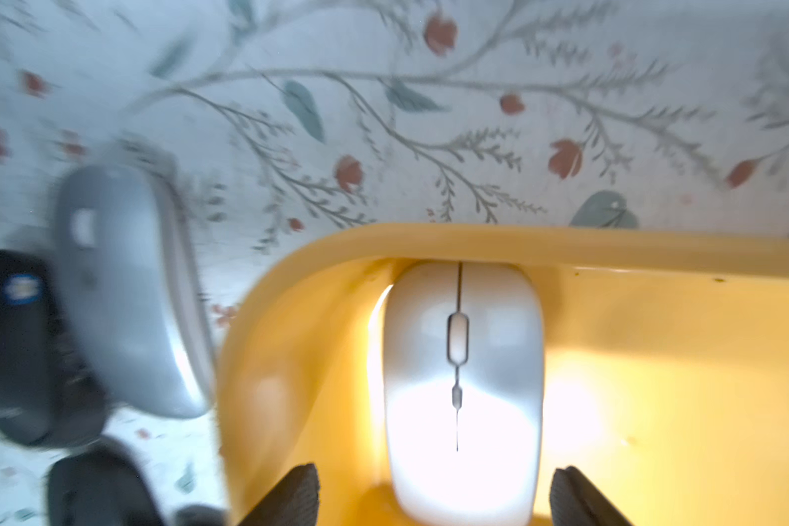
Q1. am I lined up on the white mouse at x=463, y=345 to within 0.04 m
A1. yes

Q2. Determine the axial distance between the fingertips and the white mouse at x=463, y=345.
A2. 1.2 in

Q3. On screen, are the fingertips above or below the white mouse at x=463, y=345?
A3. below

